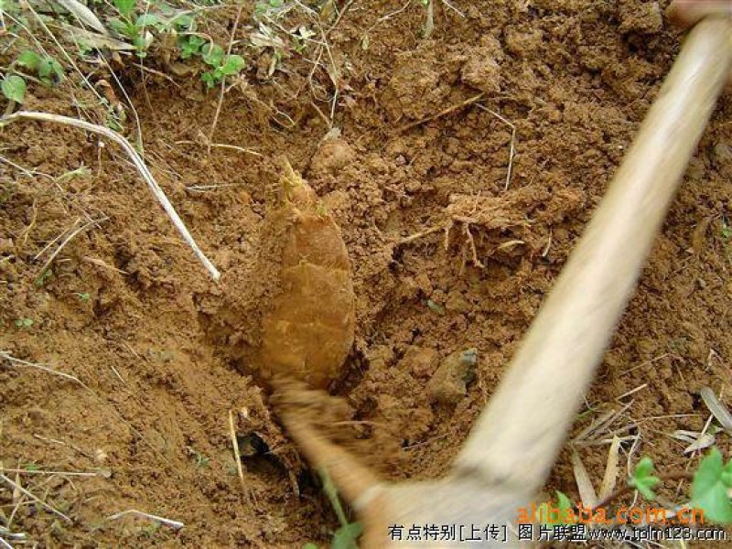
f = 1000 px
depth of the small rock in soil @ (453, 377)
85.2 cm.
Work out how much farther the point at (325, 259) lies from the camera than the small green leaf @ (644, 479) does.
12.4 cm.
More than 200 cm between the camera and the dead twig @ (224, 80)?
Nope.
Please determine how far apart the small rock in soil @ (453, 377) and the small green leaf @ (644, 479) are.
20.0 cm.
Can you measure the point at (681, 406) to the dead twig @ (224, 80)?
48.7 cm.
